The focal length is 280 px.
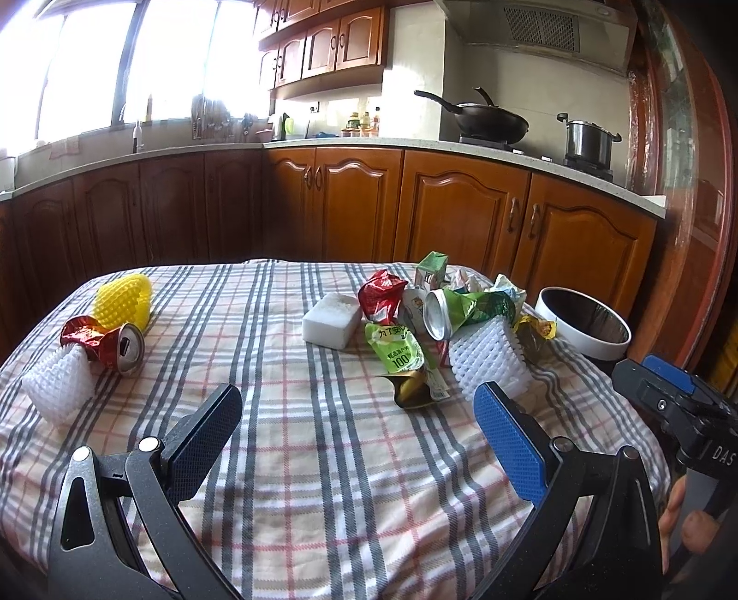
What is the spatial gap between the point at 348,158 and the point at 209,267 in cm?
81.8

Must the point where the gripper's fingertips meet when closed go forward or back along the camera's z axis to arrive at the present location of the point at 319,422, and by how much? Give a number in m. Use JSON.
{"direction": "forward", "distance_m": 0.080}

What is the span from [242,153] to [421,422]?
1.529 m

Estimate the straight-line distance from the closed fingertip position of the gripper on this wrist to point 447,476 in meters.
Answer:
0.112

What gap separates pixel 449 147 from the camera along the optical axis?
0.781 m

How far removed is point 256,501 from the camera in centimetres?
14.3

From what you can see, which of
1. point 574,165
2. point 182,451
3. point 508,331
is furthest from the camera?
point 574,165

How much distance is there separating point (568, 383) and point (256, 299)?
1.355 feet

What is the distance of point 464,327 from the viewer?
0.774 feet

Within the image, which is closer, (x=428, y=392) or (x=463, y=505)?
(x=463, y=505)

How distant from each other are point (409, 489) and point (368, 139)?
1.091m

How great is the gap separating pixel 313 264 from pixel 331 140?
2.748 feet

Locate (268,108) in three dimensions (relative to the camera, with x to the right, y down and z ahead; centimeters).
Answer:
(-71.0, -158.9, 185.0)

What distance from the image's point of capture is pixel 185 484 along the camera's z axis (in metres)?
0.060

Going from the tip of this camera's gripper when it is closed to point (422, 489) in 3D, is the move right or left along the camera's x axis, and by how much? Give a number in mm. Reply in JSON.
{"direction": "right", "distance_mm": 45}

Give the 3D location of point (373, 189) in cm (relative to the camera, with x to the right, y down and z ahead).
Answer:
(6.8, -43.6, 103.1)

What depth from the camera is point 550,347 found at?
31.3 cm

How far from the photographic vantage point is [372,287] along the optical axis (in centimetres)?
31.9

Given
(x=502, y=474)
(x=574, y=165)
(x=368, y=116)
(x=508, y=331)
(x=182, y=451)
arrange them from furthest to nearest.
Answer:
(x=368, y=116)
(x=574, y=165)
(x=508, y=331)
(x=502, y=474)
(x=182, y=451)

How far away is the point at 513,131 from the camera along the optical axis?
0.812 m

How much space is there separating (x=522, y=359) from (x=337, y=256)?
3.651 ft

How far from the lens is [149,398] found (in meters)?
0.198

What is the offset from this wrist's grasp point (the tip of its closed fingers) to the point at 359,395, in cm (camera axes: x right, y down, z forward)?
(0.3, 4.6, 11.3)

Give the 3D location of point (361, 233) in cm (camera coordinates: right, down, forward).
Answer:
(2.4, -28.6, 114.1)

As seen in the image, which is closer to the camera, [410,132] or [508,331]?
[508,331]

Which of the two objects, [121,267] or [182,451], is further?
[121,267]

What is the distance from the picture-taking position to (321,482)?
163 mm
